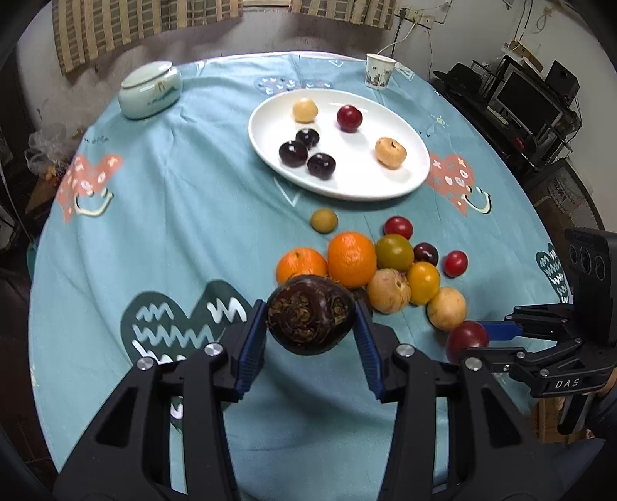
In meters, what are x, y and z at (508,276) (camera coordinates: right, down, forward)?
(0.291, 0.047, 0.251)

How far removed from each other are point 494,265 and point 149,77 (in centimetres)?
63.3

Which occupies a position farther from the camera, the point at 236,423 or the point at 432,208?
the point at 432,208

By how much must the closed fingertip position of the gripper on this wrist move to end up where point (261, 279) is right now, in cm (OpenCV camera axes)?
(-4.3, -0.3, 8.2)

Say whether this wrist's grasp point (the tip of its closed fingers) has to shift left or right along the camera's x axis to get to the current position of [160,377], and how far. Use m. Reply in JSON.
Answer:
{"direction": "left", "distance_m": 0.051}

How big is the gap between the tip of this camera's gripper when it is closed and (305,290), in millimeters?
26

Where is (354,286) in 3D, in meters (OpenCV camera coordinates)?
(0.036, 0.033, 0.182)

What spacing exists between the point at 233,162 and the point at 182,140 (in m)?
0.108

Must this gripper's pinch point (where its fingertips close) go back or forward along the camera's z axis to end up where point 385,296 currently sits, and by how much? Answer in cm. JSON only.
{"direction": "forward", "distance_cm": 6.0}

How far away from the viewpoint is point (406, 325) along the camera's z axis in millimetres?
206

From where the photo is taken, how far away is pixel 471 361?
63mm

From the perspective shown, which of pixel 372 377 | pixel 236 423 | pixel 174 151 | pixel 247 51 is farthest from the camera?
pixel 247 51

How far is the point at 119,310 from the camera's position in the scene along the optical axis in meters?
0.170

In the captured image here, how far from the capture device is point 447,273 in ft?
0.771

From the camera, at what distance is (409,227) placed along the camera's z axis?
237 millimetres

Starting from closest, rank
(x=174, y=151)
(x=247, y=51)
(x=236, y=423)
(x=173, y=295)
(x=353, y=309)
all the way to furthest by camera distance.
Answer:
(x=353, y=309) → (x=236, y=423) → (x=173, y=295) → (x=174, y=151) → (x=247, y=51)

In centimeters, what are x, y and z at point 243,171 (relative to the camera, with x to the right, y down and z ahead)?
(-7.7, -8.7, 26.5)

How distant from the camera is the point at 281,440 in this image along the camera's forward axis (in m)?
0.144

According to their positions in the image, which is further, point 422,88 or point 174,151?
point 422,88

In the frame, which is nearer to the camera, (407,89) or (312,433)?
(312,433)

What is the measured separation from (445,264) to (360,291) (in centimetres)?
11.7

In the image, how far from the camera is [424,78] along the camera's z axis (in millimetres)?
1021

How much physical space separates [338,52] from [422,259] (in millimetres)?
1157

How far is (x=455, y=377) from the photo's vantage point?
2.48 inches

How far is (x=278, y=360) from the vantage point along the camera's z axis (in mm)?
176

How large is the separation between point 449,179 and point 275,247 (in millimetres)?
296

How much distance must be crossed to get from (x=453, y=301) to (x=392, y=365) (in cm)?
16.6
